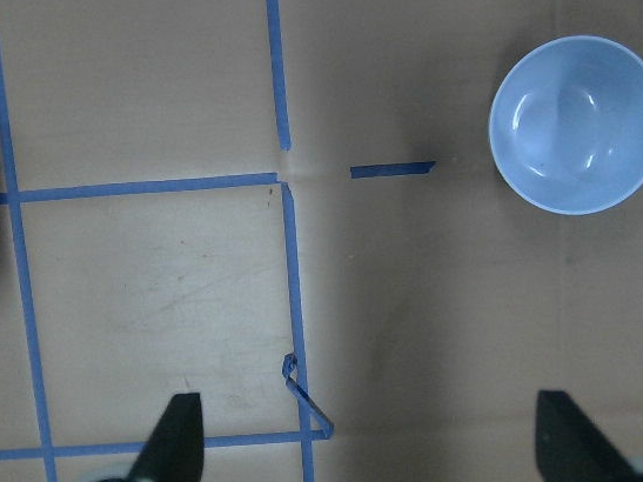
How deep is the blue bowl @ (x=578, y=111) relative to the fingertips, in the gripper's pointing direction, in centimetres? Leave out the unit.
30.9
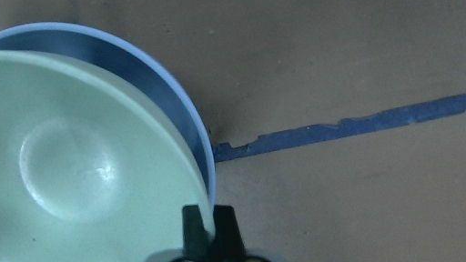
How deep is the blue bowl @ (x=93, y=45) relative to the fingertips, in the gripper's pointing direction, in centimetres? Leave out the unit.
6.1
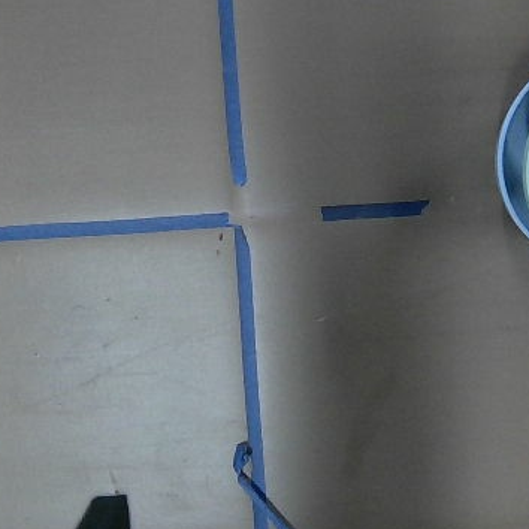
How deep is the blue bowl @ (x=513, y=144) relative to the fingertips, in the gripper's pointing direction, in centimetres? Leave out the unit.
27.9
